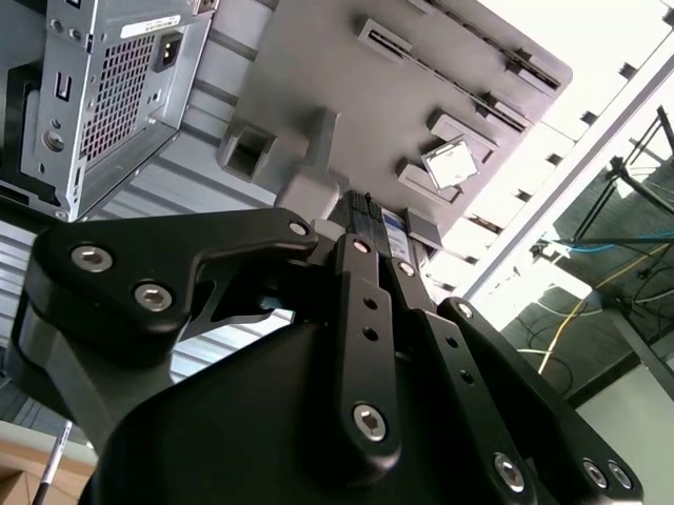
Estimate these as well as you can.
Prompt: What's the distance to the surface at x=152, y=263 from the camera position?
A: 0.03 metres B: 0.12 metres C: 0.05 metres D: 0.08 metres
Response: D

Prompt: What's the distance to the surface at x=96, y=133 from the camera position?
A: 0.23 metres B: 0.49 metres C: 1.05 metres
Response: A

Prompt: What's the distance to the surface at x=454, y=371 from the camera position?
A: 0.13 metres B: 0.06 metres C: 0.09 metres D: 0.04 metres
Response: C

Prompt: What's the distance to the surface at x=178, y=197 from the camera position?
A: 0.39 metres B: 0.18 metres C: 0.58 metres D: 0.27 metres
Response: A

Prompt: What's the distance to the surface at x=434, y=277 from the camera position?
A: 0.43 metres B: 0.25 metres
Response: A

